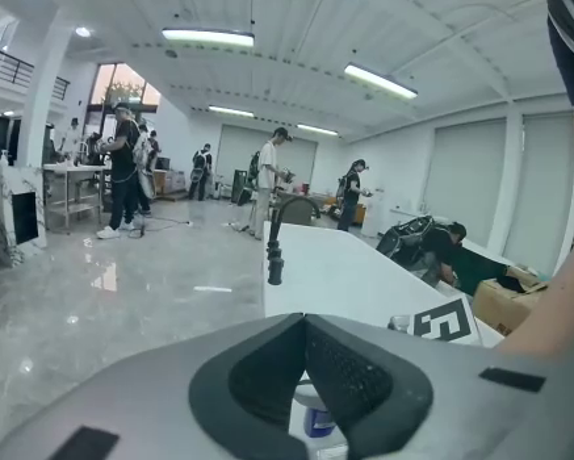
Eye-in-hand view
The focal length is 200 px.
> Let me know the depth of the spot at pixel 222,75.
~136.5 in
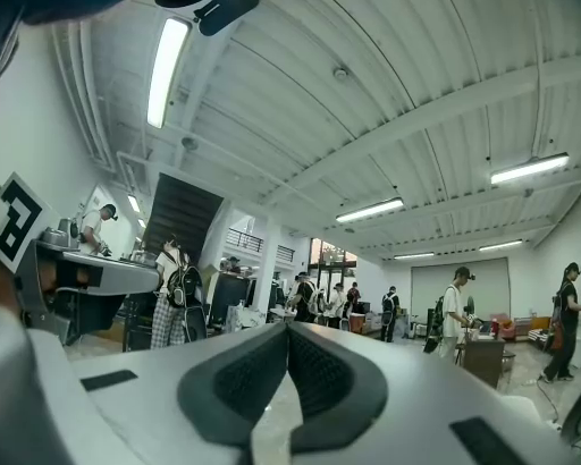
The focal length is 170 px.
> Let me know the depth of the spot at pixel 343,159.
~77.6 in
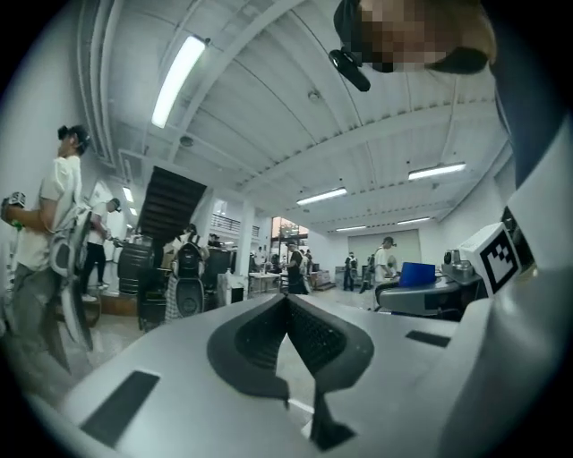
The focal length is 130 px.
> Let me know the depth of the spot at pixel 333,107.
~52.3 in
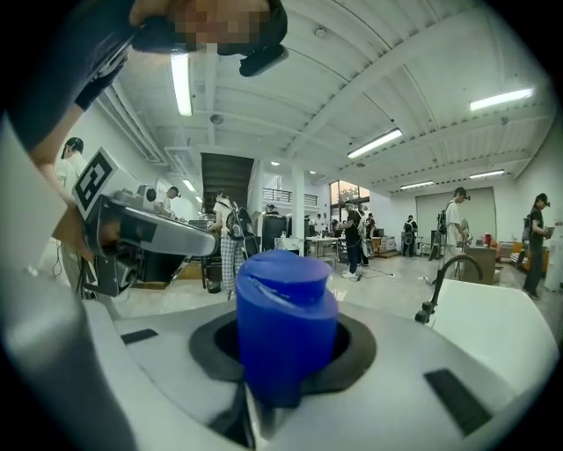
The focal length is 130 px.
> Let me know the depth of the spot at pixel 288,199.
~228.0 in
